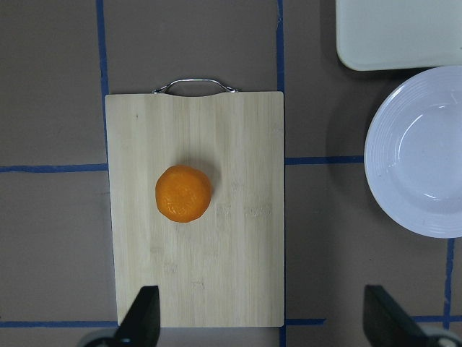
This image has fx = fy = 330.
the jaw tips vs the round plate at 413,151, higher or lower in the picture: lower
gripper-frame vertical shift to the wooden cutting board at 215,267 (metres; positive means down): 0.108
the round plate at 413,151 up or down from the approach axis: up
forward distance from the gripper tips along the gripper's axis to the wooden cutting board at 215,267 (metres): 0.303
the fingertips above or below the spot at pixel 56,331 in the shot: above
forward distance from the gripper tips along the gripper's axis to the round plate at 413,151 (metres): 0.302
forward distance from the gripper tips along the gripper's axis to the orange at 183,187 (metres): 0.241
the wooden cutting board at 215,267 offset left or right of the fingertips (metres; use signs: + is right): -0.039
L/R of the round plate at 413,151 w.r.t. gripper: right
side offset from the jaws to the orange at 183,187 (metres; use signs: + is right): -0.073
